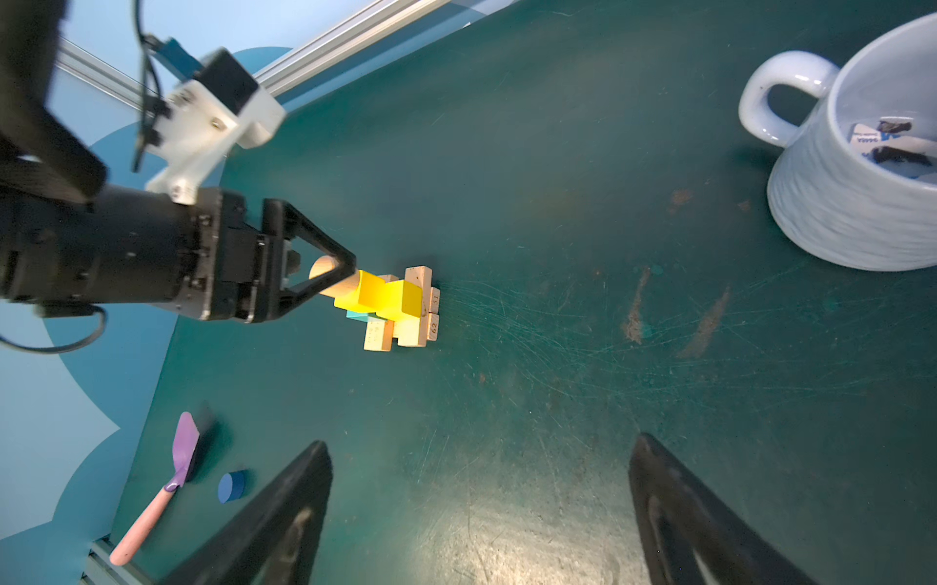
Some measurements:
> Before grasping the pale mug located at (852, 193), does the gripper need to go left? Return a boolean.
False
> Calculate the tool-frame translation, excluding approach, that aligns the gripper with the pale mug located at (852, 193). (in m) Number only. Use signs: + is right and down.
[0.194, -0.044]
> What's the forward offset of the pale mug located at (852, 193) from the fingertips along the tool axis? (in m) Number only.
0.100
